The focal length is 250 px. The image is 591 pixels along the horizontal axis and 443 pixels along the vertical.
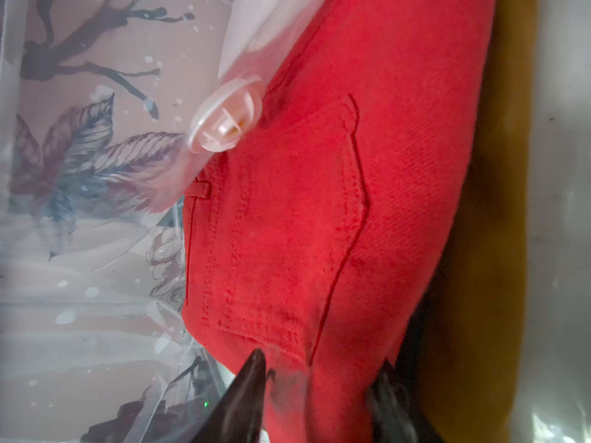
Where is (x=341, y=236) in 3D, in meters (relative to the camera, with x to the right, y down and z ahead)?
(0.018, 0.005, 0.095)

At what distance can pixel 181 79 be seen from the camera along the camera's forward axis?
23.55 inches

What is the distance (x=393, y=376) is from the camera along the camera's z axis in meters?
0.076

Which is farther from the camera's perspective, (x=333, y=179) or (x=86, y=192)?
(x=86, y=192)

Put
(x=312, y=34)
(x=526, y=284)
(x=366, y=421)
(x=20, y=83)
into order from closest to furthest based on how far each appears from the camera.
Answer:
(x=366, y=421) < (x=526, y=284) < (x=312, y=34) < (x=20, y=83)

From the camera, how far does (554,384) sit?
0.092 m

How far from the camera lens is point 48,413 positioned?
0.572 meters

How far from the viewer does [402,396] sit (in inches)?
2.70

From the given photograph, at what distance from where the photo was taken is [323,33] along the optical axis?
12.8 centimetres

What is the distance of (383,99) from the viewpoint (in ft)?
0.309

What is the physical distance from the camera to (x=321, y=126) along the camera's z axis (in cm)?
12.3

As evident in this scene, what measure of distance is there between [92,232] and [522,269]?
0.708m

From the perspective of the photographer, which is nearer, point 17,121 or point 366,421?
point 366,421

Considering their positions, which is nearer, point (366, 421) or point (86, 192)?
point (366, 421)

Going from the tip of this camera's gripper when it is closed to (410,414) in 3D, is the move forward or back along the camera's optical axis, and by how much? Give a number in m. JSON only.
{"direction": "back", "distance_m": 0.033}

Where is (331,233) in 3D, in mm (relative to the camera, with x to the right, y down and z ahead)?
(15, 4, 101)

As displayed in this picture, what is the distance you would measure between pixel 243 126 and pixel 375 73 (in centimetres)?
6.8

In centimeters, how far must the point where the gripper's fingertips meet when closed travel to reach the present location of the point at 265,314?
5.0

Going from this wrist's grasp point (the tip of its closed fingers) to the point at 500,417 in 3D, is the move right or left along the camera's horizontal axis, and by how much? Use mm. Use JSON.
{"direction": "right", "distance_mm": 83}

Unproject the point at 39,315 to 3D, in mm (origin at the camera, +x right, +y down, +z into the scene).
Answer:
(-518, 178, 544)

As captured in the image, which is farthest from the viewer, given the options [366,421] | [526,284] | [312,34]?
[312,34]

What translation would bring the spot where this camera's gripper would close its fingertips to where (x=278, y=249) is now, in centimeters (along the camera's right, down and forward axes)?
(-1.6, -3.5, 4.7)

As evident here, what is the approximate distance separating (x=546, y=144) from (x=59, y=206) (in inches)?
28.61

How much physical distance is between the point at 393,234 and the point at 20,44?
710mm

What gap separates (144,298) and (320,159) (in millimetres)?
674

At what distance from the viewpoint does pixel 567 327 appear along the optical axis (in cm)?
9.0

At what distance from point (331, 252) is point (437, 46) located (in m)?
0.079
